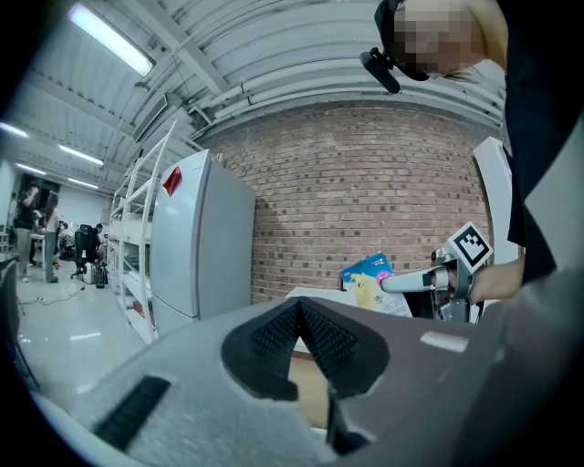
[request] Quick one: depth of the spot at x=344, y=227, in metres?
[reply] Approximately 0.947 m.
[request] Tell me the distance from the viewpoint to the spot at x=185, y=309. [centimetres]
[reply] Approximately 50.2 cm.
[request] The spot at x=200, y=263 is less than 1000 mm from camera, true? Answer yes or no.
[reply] Yes.
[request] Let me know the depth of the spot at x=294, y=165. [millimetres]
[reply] Approximately 1112 mm.
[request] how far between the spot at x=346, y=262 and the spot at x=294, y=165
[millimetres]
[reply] Approximately 885 mm.
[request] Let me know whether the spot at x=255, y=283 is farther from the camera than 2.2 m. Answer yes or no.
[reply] No.
